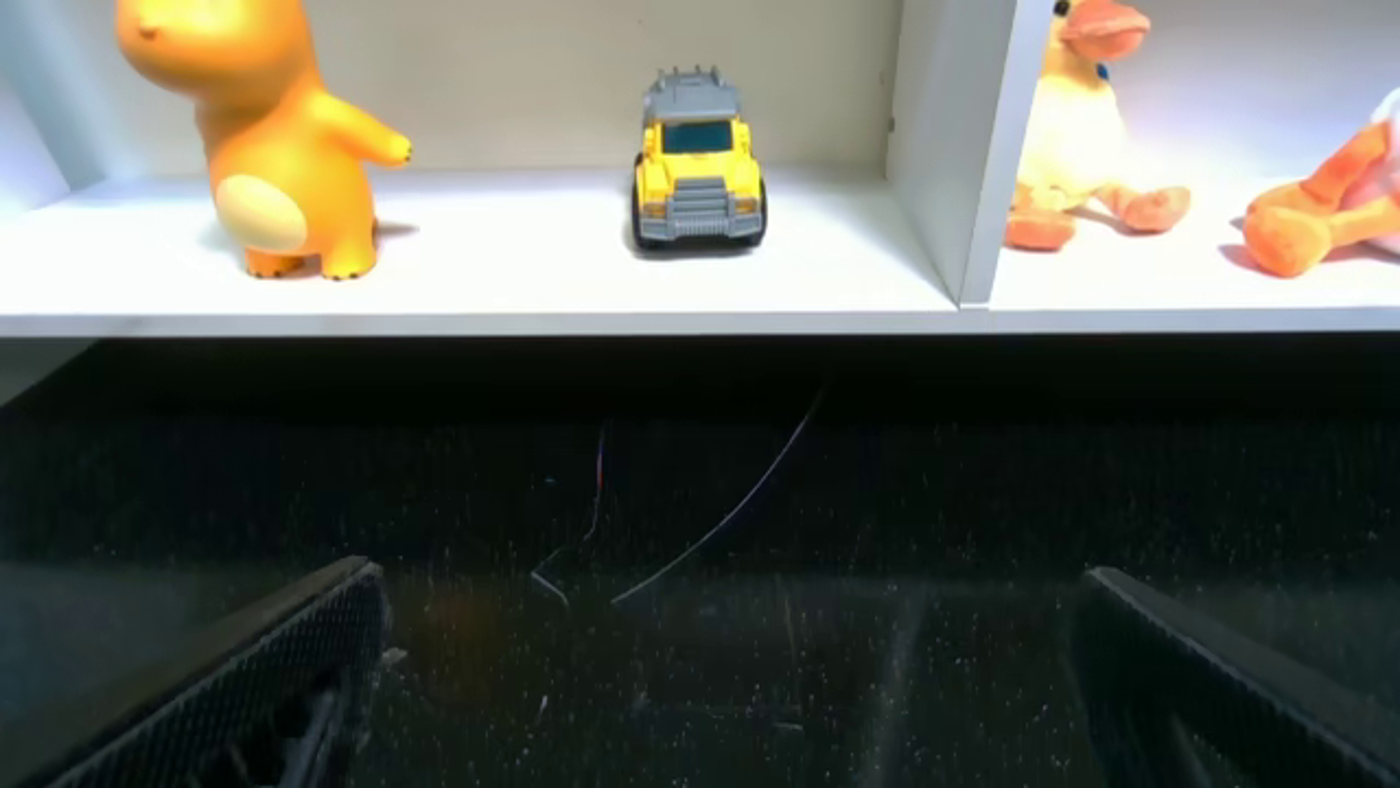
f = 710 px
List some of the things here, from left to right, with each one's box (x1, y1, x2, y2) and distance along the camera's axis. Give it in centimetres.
1. orange dinosaur figurine: [116, 0, 411, 280], 29.9 cm
2. yellow toy truck: [632, 68, 768, 250], 31.7 cm
3. yellow duck plush toy: [1004, 0, 1190, 252], 32.7 cm
4. orange dinosaur figurine: [1245, 90, 1400, 278], 27.8 cm

